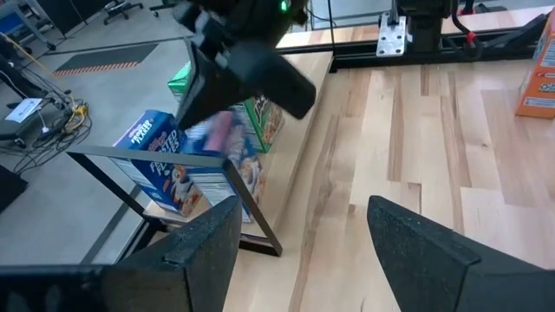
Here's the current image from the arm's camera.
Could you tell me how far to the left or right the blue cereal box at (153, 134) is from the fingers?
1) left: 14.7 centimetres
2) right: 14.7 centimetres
1) left: 14.7 centimetres
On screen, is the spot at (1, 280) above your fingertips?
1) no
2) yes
1) no
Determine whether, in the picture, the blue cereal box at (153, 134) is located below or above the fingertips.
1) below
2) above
2) above
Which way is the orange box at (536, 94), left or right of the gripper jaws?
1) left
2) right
2) right
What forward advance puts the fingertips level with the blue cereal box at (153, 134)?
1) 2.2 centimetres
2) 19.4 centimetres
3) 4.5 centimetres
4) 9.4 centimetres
2) 19.4 centimetres
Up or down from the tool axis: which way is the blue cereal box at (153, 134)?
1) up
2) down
2) down
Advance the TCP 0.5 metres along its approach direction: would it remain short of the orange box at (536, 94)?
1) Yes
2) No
2) No
